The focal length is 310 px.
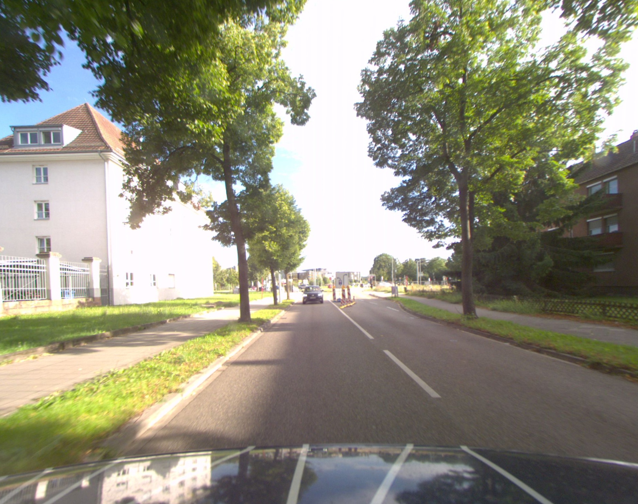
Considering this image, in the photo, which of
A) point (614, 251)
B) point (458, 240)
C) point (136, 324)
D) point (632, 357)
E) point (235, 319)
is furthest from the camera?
point (614, 251)

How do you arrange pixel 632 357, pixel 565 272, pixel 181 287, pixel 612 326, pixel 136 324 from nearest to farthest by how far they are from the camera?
pixel 632 357, pixel 612 326, pixel 136 324, pixel 565 272, pixel 181 287

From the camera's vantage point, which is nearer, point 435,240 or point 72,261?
point 435,240

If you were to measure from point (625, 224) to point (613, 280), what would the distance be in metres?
4.10

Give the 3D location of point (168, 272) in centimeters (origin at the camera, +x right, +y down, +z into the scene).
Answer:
(-1583, 215, 3155)

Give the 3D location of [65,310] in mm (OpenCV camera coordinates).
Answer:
(-15392, 3517, 17640)

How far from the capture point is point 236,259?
11.9m

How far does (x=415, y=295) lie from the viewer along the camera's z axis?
35288 millimetres

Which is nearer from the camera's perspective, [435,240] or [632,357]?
[632,357]

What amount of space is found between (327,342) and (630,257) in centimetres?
2546

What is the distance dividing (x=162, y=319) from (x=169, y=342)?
5.18m

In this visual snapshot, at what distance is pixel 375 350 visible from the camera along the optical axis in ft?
25.8

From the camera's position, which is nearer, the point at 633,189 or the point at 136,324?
the point at 136,324

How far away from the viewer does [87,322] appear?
40.9ft

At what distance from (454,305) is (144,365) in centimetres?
1965

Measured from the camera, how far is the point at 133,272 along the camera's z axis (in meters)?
25.5

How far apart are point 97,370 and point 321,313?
537 inches

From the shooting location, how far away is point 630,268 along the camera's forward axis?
22.5 m

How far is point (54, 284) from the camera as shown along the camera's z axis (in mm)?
17215

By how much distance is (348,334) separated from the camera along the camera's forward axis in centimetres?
1048

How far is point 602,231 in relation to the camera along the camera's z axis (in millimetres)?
27222

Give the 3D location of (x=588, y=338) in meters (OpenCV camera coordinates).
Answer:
(7.52, 2.44, 8.69)

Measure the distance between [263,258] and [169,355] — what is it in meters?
14.1
